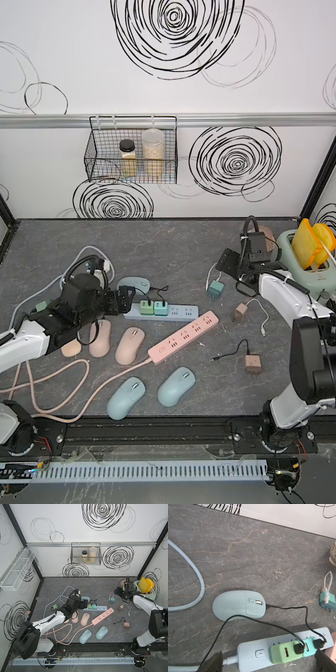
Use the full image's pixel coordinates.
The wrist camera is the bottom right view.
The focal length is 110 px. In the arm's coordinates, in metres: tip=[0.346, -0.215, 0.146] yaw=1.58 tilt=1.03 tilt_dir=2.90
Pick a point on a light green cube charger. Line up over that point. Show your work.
Light green cube charger: at (282, 653)
Spot straight below the gripper: (242, 659)
Offset right in the picture ~ 0.051 m
Offset up in the picture ~ 0.007 m
Picture right, in the arm's axes = (cos(yaw), sin(yaw)) = (cos(1.58), sin(1.58)) = (-0.009, 1.000)
Picture up, in the arm's axes = (-sin(yaw), cos(yaw)) = (-1.000, -0.009)
Move = offset right * picture right + offset up * picture up = 0.051 * (-0.009, 1.000) + 0.007 * (-1.000, -0.009) = (-0.007, 0.051) m
New position = tip + move = (0.346, -0.215) + (-0.007, 0.051) = (0.339, -0.164) m
Distance to move = sqrt((-0.007)**2 + 0.051**2) = 0.051 m
Lined up to begin with (within 0.02 m)? 0.051 >= 0.02, so no
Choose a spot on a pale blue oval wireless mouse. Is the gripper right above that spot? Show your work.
Pale blue oval wireless mouse: at (237, 605)
Spot straight below the gripper: (242, 659)
Offset right in the picture ~ -0.021 m
Offset up in the picture ~ 0.086 m
Picture right, in the arm's axes = (cos(yaw), sin(yaw)) = (cos(1.58), sin(1.58)) = (-0.009, 1.000)
Picture up, in the arm's axes = (-sin(yaw), cos(yaw)) = (-1.000, -0.009)
Move = offset right * picture right + offset up * picture up = -0.021 * (-0.009, 1.000) + 0.086 * (-1.000, -0.009) = (-0.086, -0.022) m
New position = tip + move = (0.346, -0.215) + (-0.086, -0.022) = (0.260, -0.237) m
Distance to move = sqrt((-0.086)**2 + (-0.022)**2) = 0.089 m
Lined up (within 0.02 m)? 0.089 >= 0.02, so no
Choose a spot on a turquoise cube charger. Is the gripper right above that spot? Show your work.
Turquoise cube charger: at (307, 648)
Spot straight below the gripper: (242, 659)
Offset right in the picture ~ 0.100 m
Offset up in the picture ~ 0.014 m
Picture right, in the arm's axes = (cos(yaw), sin(yaw)) = (cos(1.58), sin(1.58)) = (-0.009, 1.000)
Picture up, in the arm's axes = (-sin(yaw), cos(yaw)) = (-1.000, -0.009)
Move = offset right * picture right + offset up * picture up = 0.100 * (-0.009, 1.000) + 0.014 * (-1.000, -0.009) = (-0.015, 0.100) m
New position = tip + move = (0.346, -0.215) + (-0.015, 0.100) = (0.331, -0.115) m
Distance to move = sqrt((-0.015)**2 + 0.100**2) = 0.101 m
Lined up (within 0.02 m)? 0.101 >= 0.02, so no
